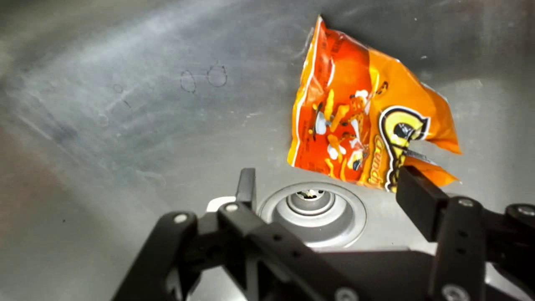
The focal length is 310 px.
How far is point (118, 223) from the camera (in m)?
0.304
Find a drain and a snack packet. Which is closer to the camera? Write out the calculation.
Drain: at (316, 208), depth ≈ 35.8 cm
Snack packet: at (366, 109), depth ≈ 17.8 cm
Depths: 17.8 < 35.8
Answer: snack packet
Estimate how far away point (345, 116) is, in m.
0.187
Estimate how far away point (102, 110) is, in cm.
24.5
